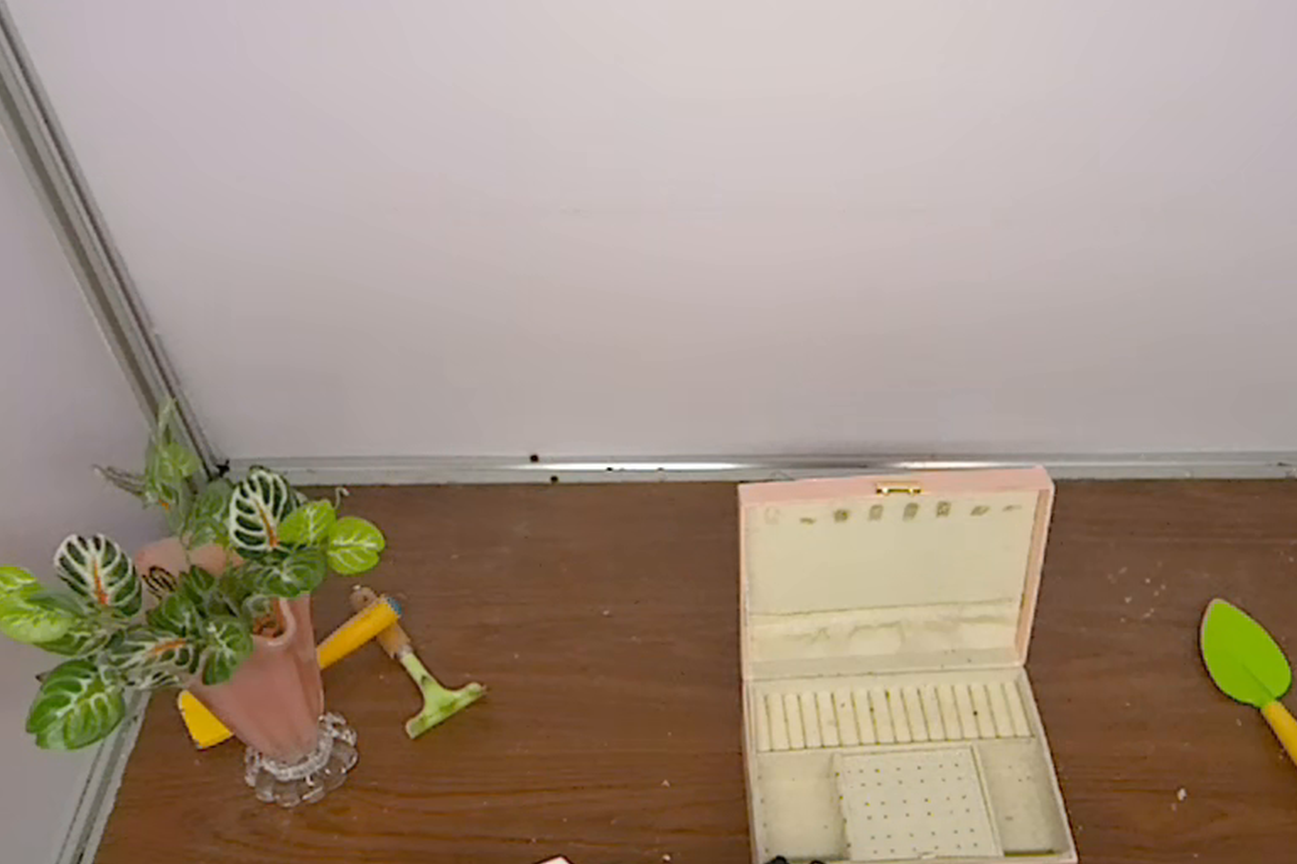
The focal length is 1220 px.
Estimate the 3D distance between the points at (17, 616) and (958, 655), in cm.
67.6
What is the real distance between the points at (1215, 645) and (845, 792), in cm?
40.2
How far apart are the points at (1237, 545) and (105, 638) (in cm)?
98.6
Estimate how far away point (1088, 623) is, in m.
1.12
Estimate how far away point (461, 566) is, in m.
1.17
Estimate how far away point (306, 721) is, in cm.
95.1
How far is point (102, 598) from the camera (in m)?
0.81
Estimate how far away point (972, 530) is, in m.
0.92
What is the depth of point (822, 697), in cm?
97.9
